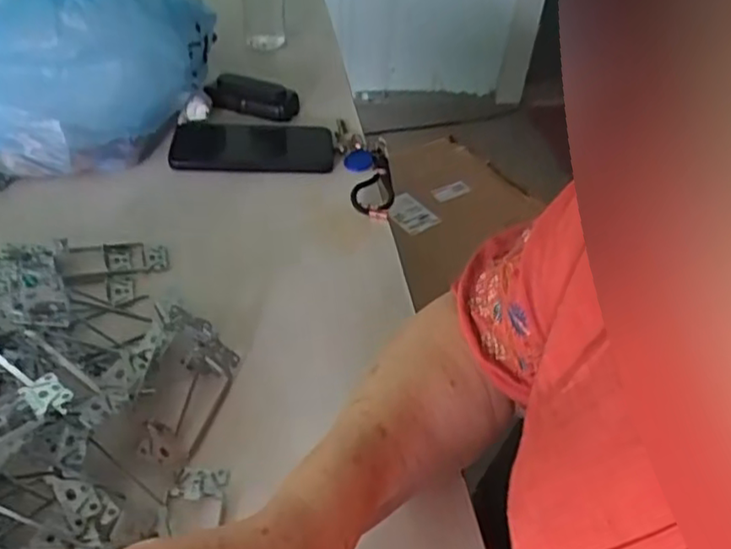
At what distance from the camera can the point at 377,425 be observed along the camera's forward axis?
0.348 m

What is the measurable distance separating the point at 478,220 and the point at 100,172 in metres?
0.787

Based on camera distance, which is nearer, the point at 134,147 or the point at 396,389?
the point at 396,389

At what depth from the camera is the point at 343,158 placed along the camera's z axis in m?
0.677

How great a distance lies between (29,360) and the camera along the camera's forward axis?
0.435m

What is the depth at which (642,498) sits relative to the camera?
0.827 ft

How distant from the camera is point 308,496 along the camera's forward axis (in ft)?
0.975

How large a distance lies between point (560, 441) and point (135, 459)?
260 millimetres

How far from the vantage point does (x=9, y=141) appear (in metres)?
0.617

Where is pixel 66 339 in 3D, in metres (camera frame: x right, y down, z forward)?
(-0.206, 0.045, 0.453)

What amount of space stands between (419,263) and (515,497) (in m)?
0.919

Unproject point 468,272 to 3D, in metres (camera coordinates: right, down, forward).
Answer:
(0.067, -0.001, 0.424)

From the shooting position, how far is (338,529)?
29.2 centimetres

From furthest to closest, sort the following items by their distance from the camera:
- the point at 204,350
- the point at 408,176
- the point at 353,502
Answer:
the point at 408,176 > the point at 204,350 > the point at 353,502

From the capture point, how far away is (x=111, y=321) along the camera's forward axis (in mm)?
470

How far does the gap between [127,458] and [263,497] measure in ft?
0.292

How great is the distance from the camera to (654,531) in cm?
24.7

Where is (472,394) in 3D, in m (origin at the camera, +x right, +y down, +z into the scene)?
(0.063, 0.071, 0.389)

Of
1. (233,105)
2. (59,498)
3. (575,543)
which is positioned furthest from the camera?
(233,105)

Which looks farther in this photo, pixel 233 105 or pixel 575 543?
pixel 233 105

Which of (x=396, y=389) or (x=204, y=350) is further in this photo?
(x=204, y=350)

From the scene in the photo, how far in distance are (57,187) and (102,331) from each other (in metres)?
0.235

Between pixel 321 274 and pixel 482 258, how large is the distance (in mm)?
197
